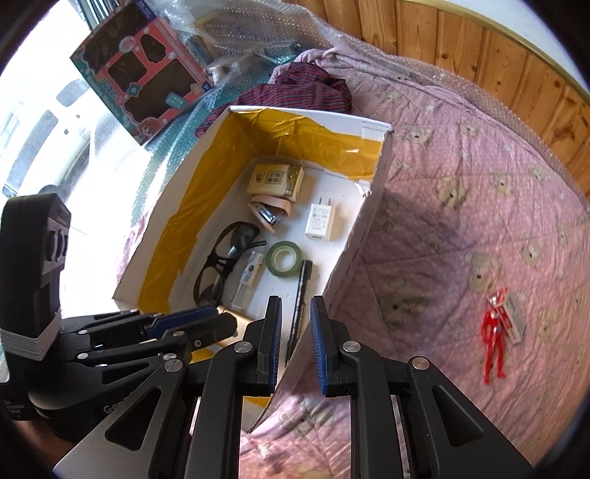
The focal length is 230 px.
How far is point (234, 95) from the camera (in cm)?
50.0
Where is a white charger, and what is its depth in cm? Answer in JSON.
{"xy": [319, 223], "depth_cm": 28.9}
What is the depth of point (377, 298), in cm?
25.8
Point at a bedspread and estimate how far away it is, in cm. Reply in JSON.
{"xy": [460, 184], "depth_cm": 27.5}
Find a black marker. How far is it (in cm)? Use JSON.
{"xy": [301, 294], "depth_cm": 27.3}
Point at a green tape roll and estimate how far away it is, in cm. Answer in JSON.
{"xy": [285, 259], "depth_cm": 30.5}
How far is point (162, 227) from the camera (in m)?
0.263
